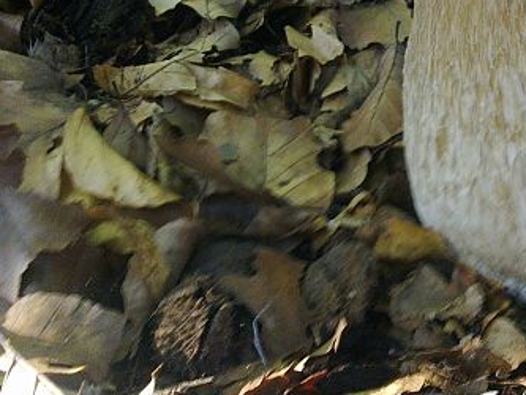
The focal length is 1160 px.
1. The dry brown leaf at (256, 157) and the fallen leaf at (179, 82): distance? Reply in plain English.
As the crow flies, the dry brown leaf at (256, 157) to the fallen leaf at (179, 82) is 43 millimeters.
